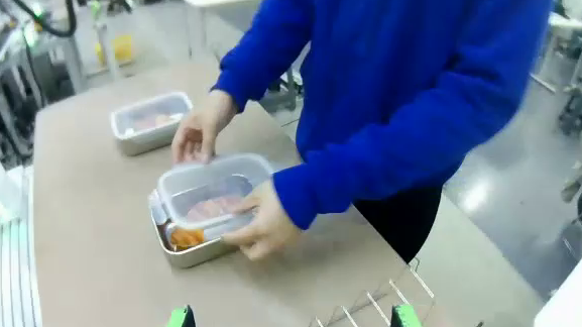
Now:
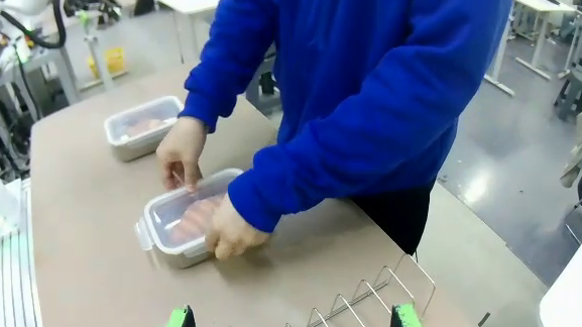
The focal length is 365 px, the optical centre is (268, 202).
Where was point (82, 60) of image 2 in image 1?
[89, 46]
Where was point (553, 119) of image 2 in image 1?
[556, 132]
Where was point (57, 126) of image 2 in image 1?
[63, 115]
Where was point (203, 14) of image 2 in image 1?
[214, 8]
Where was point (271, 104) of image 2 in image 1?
[277, 101]
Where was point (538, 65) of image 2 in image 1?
[544, 77]
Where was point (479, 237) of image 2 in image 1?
[477, 247]
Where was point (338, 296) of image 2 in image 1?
[338, 306]
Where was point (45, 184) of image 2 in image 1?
[48, 173]
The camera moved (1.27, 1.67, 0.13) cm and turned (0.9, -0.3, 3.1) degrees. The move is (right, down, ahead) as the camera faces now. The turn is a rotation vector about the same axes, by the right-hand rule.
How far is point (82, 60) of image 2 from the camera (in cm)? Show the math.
Match in image 1: (89, 46)
Lens distortion: too large to triangulate
Depth ≈ 344.8 cm
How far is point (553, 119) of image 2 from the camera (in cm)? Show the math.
Match in image 1: (556, 132)
Lens distortion: too large to triangulate
Depth ≈ 232.4 cm
